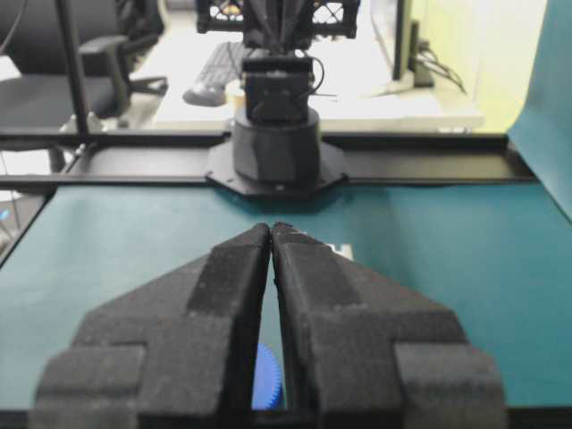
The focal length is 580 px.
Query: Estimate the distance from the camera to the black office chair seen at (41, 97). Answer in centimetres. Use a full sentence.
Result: The z-distance from the camera to the black office chair seen at (41, 97) is 167.8 centimeters.
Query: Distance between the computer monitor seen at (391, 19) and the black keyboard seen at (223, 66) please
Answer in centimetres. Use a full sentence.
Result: Between the computer monitor seen at (391, 19) and the black keyboard seen at (223, 66), the distance is 38.4 centimeters.
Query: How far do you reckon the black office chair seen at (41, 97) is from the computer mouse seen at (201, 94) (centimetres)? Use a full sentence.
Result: The computer mouse seen at (201, 94) lies at a distance from the black office chair seen at (41, 97) of about 77.5 centimeters.
